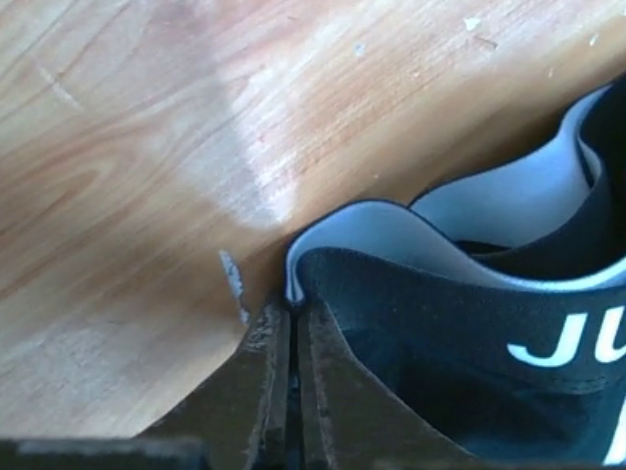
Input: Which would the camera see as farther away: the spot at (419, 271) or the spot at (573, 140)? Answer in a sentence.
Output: It's the spot at (573, 140).
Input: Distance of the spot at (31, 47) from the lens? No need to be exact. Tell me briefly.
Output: Somewhere near 89 mm.
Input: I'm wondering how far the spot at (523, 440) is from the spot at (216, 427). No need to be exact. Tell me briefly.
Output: Roughly 84 mm.
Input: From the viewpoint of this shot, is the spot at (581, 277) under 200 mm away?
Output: yes
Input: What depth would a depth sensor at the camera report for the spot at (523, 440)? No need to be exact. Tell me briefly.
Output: 142 mm from the camera.
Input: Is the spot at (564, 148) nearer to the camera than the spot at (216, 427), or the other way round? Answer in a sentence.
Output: That's the spot at (216, 427).
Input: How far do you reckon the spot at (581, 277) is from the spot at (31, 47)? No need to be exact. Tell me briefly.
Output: About 101 mm, straight-line.
